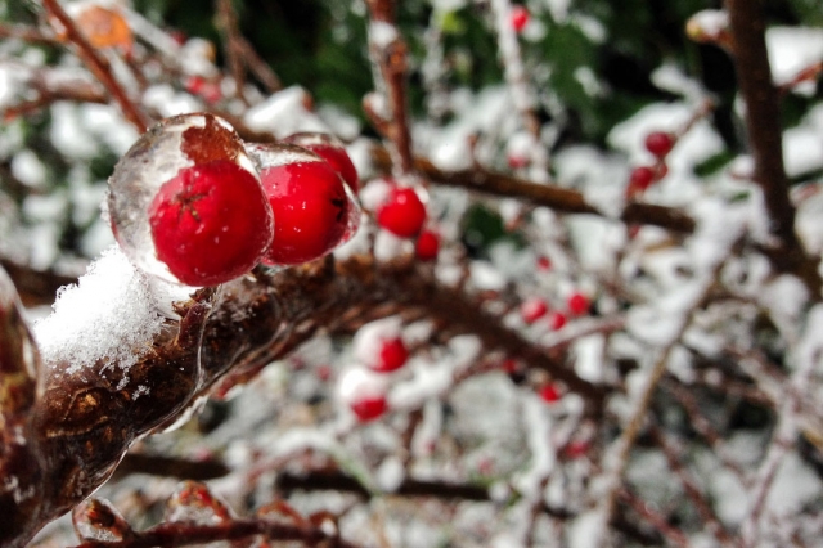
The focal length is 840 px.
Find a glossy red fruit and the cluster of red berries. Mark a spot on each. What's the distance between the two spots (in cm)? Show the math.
Glossy red fruit: pixel (210, 223), depth: about 5.2 cm
Cluster of red berries: pixel (230, 201), depth: about 5.3 cm
Difference across the image: about 0.2 cm
Depth difference = 5.3 - 5.2 = 0.1 cm
Distance = sqrt(difference across the image^2 + depth difference^2) = sqrt(0.2^2 + 0.1^2) = 0.2 cm
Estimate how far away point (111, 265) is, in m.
0.059
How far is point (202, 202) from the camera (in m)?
0.052
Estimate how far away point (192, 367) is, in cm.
5.8
